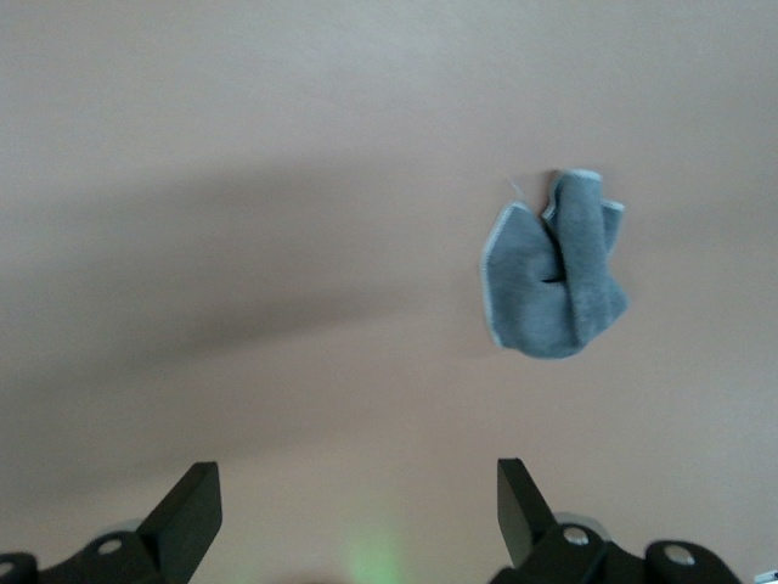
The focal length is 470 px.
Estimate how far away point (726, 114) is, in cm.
41.1
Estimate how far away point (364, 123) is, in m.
0.37
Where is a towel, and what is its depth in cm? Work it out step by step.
Position in the image: (552, 295)
Endpoints: (550, 185), (557, 357)
Size in the image = sqrt((557 - 550)^2 + (357 - 185)^2) = 172 px
Actual size: about 16.3 cm
Depth = focal length * actual size / size in the image = 470 * 16.3 / 172 = 44.5 cm
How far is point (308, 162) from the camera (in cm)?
37.7
